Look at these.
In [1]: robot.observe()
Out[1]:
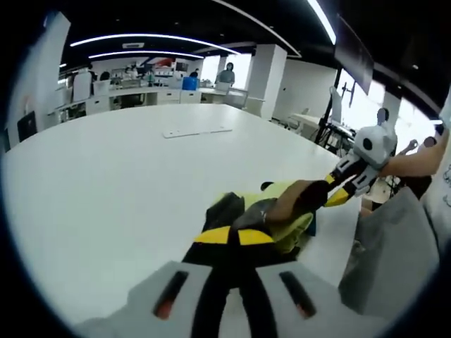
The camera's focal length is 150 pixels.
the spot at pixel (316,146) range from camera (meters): 0.72
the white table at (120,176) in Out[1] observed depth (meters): 0.25
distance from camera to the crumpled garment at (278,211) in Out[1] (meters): 0.13
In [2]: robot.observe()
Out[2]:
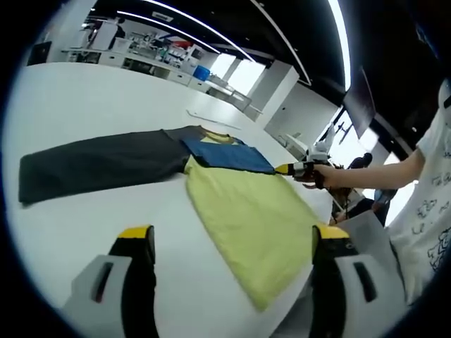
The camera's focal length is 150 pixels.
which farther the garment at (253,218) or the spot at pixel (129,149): garment at (253,218)
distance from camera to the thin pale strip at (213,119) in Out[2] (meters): 0.60
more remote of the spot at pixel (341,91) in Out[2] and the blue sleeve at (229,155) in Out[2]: spot at pixel (341,91) in Out[2]
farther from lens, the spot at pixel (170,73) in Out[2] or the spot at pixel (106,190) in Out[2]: spot at pixel (170,73) in Out[2]
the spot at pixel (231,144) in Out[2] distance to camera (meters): 0.47
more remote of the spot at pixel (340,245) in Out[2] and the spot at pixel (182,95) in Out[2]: spot at pixel (182,95) in Out[2]
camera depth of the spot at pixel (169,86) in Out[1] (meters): 2.55
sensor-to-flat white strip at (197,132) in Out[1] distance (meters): 0.53
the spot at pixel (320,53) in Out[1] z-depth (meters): 2.96
